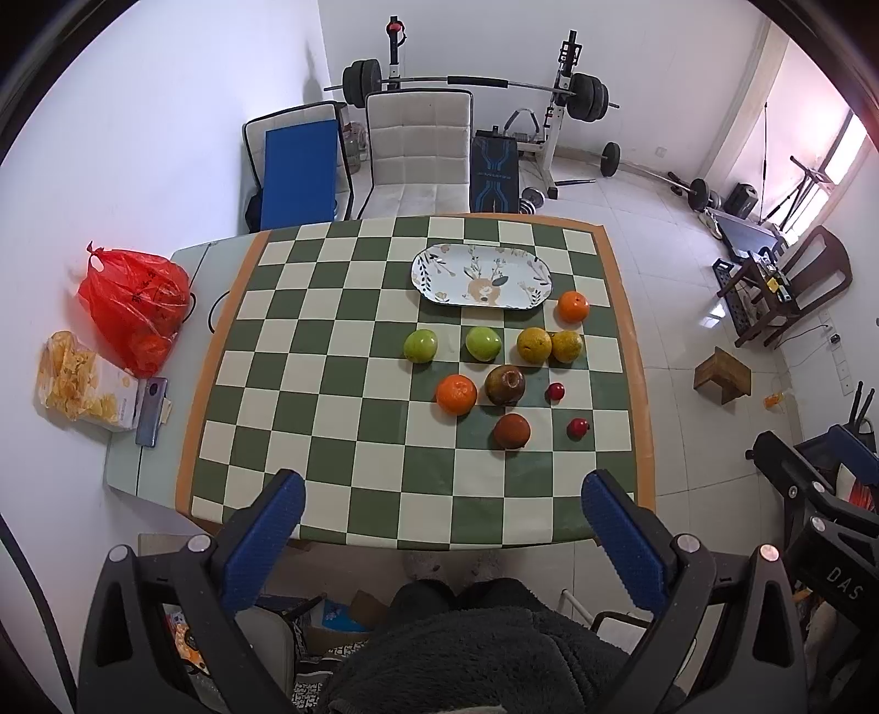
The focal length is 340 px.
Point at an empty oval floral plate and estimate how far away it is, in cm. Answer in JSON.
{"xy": [481, 275], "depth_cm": 65.5}
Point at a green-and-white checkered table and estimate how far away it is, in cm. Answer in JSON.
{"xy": [308, 396], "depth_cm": 55.8}
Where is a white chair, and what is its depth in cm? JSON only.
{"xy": [421, 149], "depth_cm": 111.3}
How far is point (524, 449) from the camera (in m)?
0.524
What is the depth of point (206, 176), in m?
0.800
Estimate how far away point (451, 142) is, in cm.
108.2
